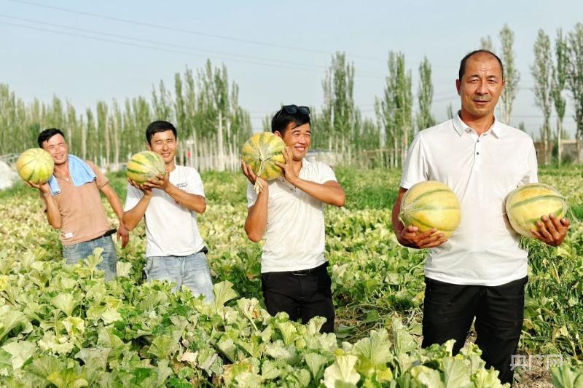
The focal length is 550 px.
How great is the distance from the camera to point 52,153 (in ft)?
17.1

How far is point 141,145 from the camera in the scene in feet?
146

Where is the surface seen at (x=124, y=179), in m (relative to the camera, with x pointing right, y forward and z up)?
(-8.05, 26.47, 0.70)

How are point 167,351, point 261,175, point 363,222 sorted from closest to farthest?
point 167,351, point 261,175, point 363,222

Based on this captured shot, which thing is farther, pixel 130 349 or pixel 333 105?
pixel 333 105

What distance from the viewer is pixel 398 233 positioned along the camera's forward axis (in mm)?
2799

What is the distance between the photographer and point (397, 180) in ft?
64.0

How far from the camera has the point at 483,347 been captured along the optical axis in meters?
2.92

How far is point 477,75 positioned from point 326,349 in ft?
5.00

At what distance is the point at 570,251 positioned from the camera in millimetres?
5645

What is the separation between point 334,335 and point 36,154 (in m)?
4.13

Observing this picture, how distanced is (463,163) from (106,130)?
150 ft

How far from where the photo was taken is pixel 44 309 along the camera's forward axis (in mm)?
2818

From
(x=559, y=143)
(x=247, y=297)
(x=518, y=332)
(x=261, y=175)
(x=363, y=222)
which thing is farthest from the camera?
(x=559, y=143)

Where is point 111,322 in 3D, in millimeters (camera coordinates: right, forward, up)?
(-832, 2547, -597)

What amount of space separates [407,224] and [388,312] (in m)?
2.67

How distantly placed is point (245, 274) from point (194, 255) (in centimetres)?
156

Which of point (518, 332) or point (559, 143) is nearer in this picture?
point (518, 332)

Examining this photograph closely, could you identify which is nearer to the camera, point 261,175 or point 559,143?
point 261,175

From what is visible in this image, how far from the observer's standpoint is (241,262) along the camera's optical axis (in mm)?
5980

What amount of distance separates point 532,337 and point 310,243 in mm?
1858

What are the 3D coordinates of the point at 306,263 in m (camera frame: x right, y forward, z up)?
(0.10, 3.51, -0.45)

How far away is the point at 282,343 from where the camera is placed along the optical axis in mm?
2150
